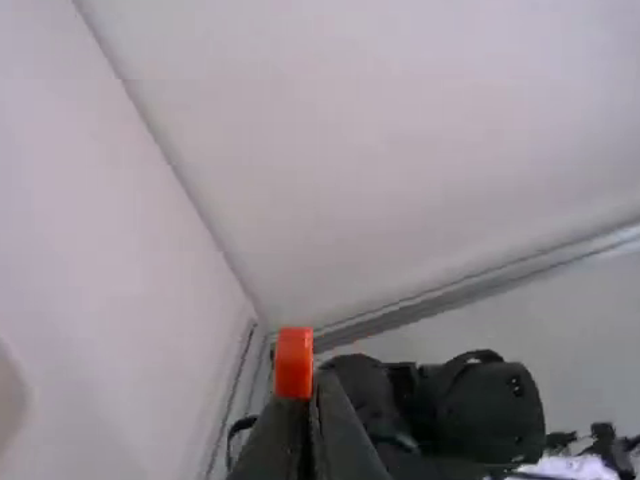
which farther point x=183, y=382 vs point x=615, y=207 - point x=615, y=207
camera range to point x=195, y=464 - 69.8 centimetres
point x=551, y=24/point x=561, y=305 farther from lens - point x=561, y=305
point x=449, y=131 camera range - 88.0 centimetres
